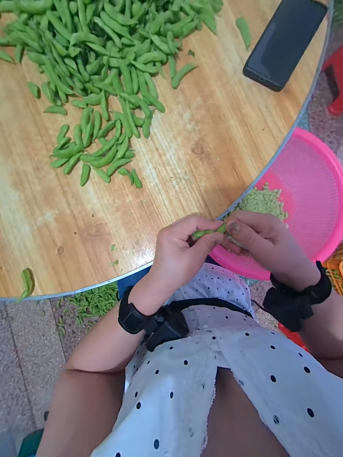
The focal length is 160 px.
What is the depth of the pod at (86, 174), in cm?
28.5
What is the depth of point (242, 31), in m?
0.279
